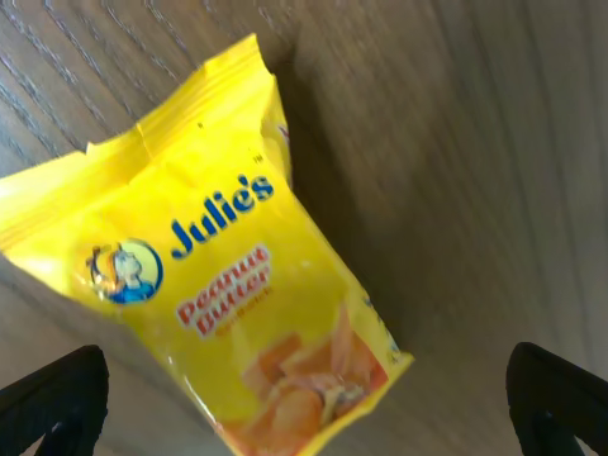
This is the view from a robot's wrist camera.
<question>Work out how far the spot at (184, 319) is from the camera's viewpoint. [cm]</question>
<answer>8</answer>
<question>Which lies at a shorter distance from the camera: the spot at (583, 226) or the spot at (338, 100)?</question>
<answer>spot at (338, 100)</answer>
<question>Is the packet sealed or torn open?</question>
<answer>Sealed</answer>
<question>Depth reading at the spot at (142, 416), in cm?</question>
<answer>13</answer>
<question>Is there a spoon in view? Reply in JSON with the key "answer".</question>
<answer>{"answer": "no"}</answer>
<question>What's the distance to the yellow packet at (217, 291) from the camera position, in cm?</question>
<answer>9</answer>
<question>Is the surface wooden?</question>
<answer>Yes, it looks wooden.</answer>
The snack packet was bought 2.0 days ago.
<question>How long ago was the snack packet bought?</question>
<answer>The snack packet was bought 2.0 days ago.</answer>
